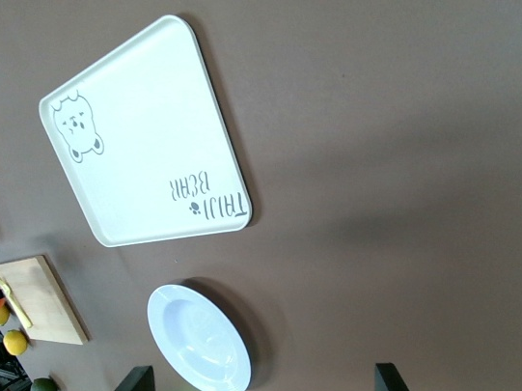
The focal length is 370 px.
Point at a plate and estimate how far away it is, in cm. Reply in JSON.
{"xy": [199, 342], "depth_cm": 65.4}
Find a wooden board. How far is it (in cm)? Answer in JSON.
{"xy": [30, 279], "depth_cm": 92.9}
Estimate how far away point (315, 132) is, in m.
0.399
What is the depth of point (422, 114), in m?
0.338
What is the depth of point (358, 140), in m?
0.378
